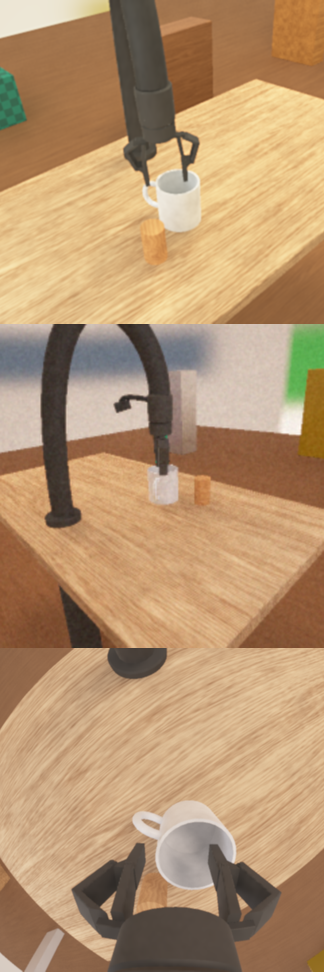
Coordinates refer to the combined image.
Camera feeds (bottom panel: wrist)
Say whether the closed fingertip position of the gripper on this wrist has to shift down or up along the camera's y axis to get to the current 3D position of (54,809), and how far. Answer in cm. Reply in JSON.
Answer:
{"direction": "up", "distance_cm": 4.7}

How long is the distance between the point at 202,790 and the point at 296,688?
25.8 centimetres

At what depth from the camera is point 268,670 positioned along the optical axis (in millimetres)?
201

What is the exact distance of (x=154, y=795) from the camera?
0.864 ft

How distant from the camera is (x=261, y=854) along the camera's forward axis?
0.918 feet

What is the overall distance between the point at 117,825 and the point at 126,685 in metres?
0.215

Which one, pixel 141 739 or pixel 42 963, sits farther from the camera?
pixel 42 963

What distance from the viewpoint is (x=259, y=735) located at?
0.763 ft

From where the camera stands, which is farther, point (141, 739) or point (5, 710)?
point (5, 710)

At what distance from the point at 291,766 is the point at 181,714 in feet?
0.644

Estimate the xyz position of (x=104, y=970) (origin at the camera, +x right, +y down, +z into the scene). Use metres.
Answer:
(-0.659, 1.705, 1.355)

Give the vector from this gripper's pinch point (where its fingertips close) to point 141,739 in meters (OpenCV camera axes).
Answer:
(-0.045, -0.145, 0.062)

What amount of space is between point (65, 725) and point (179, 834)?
0.823ft

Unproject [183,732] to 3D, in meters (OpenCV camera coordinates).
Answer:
(0.030, -0.109, 0.240)

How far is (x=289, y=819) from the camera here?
0.261 meters

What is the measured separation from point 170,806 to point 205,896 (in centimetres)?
18.4

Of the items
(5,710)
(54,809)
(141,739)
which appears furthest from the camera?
(5,710)

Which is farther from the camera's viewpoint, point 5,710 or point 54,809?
point 5,710

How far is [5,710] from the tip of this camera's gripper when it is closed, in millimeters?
1428

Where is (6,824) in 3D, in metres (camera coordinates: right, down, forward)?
(-0.338, 0.032, 0.293)

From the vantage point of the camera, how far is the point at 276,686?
0.208 metres

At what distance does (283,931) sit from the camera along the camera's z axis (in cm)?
112.1

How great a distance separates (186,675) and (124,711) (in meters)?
0.107

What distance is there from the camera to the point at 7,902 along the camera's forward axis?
120.5 cm

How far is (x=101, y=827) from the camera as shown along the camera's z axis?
0.280m

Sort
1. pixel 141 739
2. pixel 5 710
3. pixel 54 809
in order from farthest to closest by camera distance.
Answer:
pixel 5 710 > pixel 54 809 > pixel 141 739
